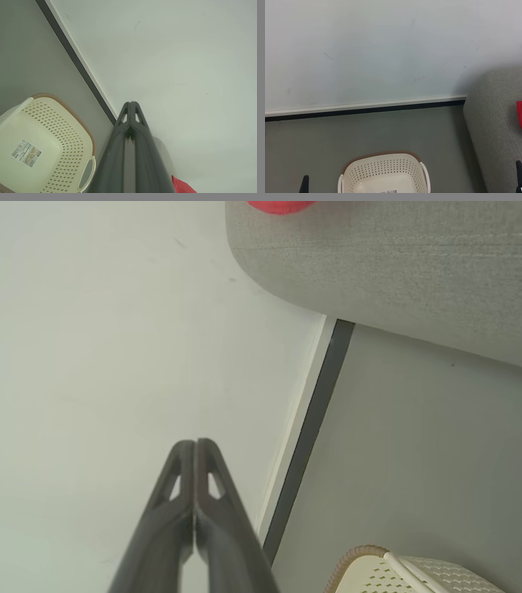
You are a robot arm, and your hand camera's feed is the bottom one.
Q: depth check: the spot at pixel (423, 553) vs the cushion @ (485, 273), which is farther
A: The spot at pixel (423, 553).
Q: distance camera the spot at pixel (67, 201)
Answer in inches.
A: 18.7 inches.
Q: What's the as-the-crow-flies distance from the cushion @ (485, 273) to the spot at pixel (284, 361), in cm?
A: 50.1 centimeters.
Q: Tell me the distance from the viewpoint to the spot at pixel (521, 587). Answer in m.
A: 0.436 meters.
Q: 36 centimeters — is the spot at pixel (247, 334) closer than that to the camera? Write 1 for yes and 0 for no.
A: 0
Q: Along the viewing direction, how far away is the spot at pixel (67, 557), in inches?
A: 25.9 inches.
